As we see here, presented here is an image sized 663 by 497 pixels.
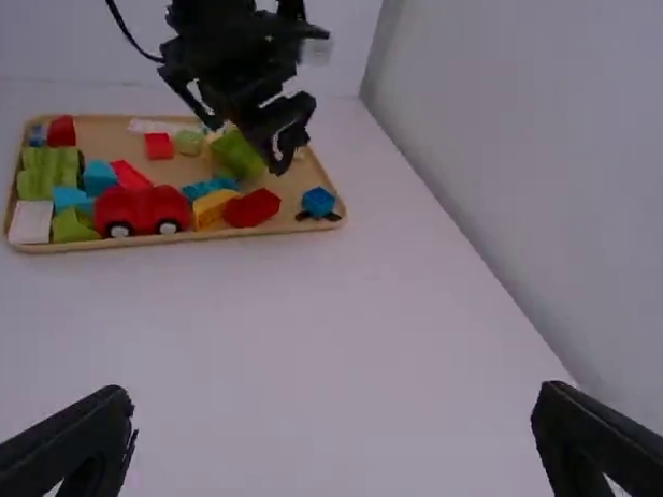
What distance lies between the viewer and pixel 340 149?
2.285ft

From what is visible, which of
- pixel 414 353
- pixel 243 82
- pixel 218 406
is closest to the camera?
pixel 243 82

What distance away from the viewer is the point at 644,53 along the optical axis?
389 millimetres

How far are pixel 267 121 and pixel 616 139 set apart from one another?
0.346 metres

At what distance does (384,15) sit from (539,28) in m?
0.384

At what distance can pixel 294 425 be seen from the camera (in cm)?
34.5

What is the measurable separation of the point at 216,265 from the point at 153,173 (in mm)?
178

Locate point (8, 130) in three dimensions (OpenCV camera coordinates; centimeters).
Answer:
(-42.1, -15.4, 54.5)

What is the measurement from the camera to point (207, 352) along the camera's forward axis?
376 millimetres

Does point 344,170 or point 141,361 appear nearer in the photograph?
point 141,361

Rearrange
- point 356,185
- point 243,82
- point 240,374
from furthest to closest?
point 356,185 > point 240,374 > point 243,82

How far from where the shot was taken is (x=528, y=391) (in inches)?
16.63

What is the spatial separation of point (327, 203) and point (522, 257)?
0.842ft

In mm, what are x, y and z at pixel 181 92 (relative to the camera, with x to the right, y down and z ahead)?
(-137, -142, 383)

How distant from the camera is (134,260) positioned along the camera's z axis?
435mm

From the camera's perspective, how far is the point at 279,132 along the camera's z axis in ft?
1.176

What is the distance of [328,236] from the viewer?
529 mm

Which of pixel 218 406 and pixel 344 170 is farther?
pixel 344 170

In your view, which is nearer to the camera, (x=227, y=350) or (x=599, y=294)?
(x=227, y=350)

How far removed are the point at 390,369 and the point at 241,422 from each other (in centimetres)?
14.8

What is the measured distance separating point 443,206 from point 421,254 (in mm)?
158

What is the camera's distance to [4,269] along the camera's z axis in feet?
1.290

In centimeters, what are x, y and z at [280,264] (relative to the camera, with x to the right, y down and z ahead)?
(-5.7, 1.8, 47.5)
